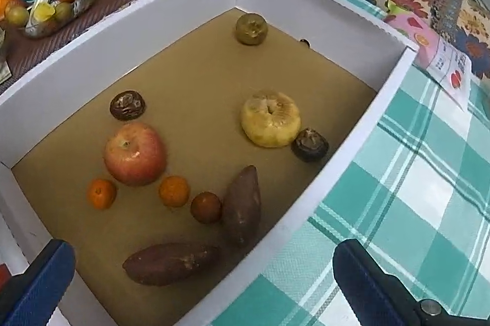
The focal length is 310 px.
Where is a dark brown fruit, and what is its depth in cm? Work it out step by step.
Pixel: (206, 207)
Edges: (206, 191), (206, 224)
Size in the image = 224 - 191 = 33 px
True size ≈ 3.2 cm
Distance from the camera = focal length * true size / size in the image = 310 * 3.2 / 33 = 30.1 cm
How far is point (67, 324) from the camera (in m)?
0.174
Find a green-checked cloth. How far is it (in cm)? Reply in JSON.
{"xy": [447, 202], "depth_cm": 30.1}
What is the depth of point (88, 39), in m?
0.324
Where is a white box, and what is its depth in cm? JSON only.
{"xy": [342, 32], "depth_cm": 37.1}
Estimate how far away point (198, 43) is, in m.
0.441
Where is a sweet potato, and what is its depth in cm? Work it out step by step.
Pixel: (168, 263)
Edges: (127, 275), (218, 247)
Size in the image = sqrt((218 - 127)^2 + (275 - 247)^2) = 95 px
True size ≈ 8.7 cm
Distance from the camera = focal length * true size / size in the image = 310 * 8.7 / 95 = 28.4 cm
